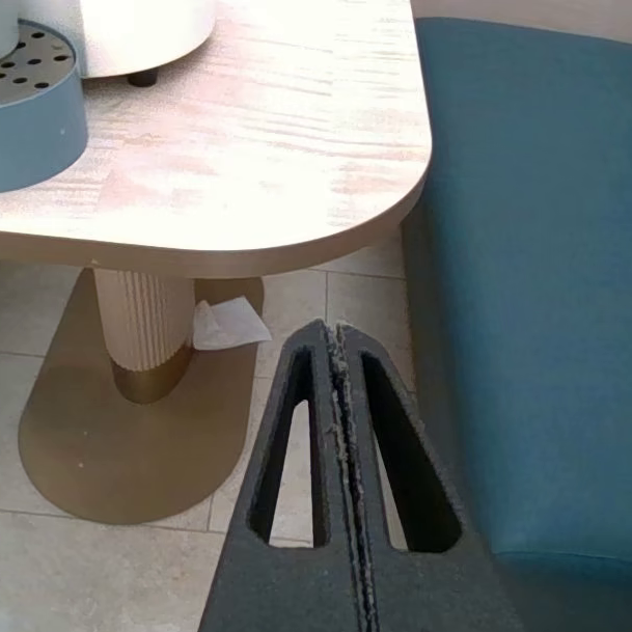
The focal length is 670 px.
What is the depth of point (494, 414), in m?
0.681
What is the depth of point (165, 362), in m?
1.125
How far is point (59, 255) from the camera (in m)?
0.366
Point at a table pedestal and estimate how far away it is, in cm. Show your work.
Position in the image: (126, 460)
Edge pixels: (34, 385), (248, 408)
Size in the image = sqrt((248 - 34)^2 + (408 - 385)^2) = 215 px
Physical size ≈ 37.9 cm
Distance = focal length * physical size / size in the image = 670 * 37.9 / 215 = 118.1 cm
